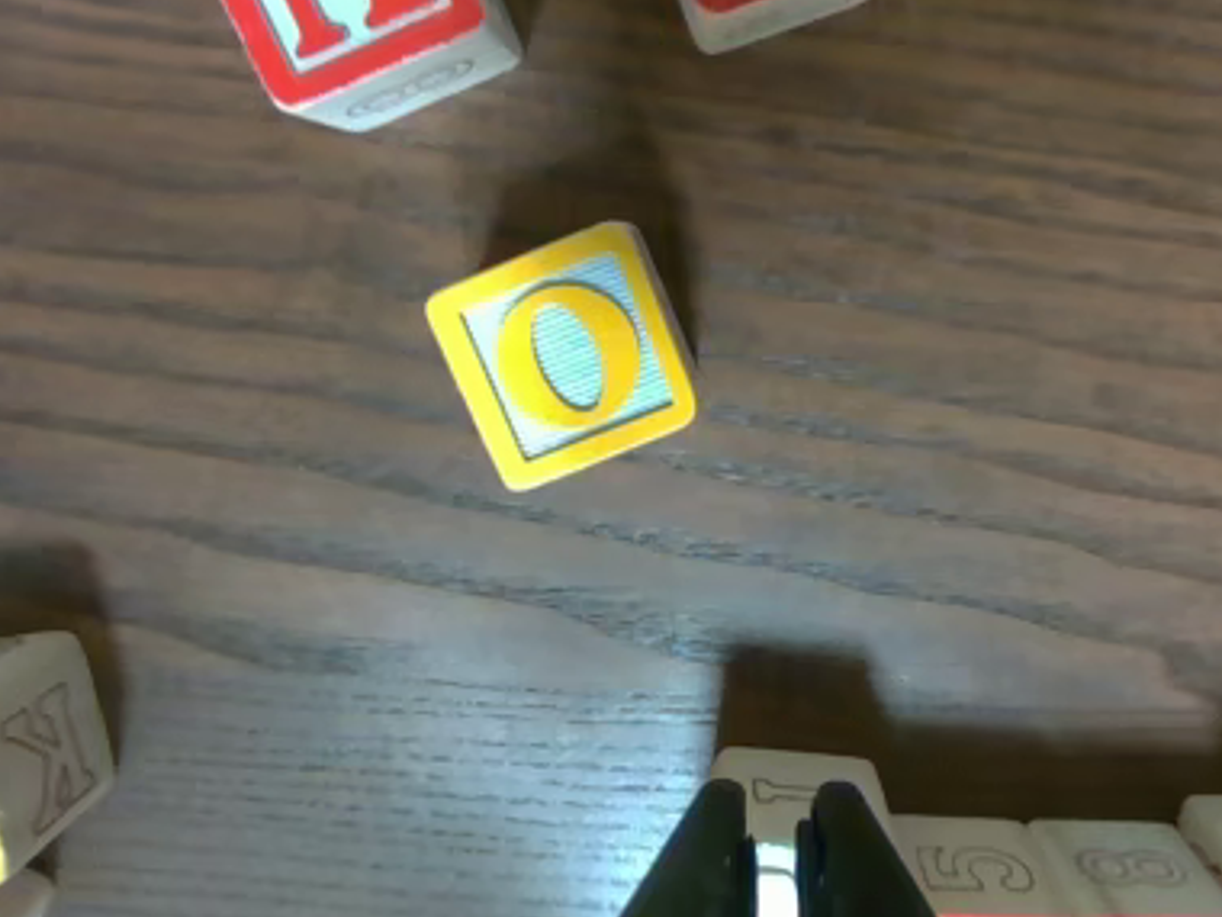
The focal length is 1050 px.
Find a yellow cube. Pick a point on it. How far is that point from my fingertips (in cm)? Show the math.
Where the fingertips would meet: at (758, 841), depth ≈ 9.5 cm
Yellow cube: at (557, 336), depth ≈ 14.3 cm
Ahead = object depth − fingertip depth = 14.3 − 9.5 = 4.8 cm
Right of the fingertips ≈ -2.8 cm
Down from the fingertips ≈ -5.2 cm
Total distance = √(ahead² + right² + down²) = √(4.8² + (-2.8)² + (-5.2)²) = 7.6 cm
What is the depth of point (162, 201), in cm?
16.3
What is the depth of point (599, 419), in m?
0.145
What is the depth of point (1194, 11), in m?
0.167
